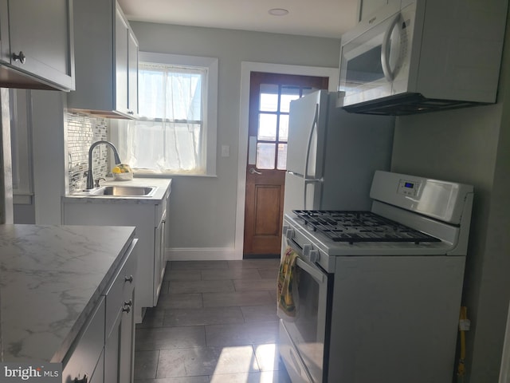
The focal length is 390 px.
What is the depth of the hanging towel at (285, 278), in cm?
189.9
